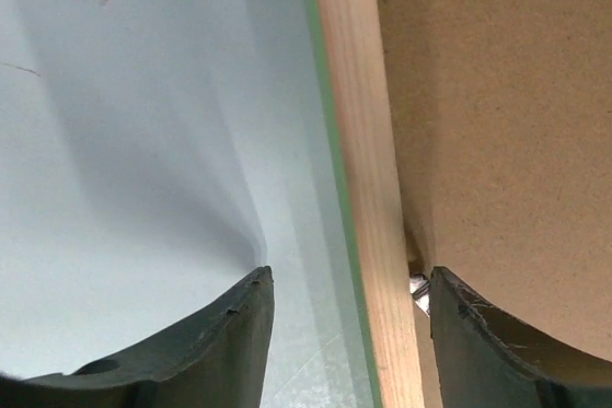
Prompt: What's the distance between the gripper's fingertips and the thin curved scratch seen at (333, 338)? A rough figure will do.
Response: 3 centimeters

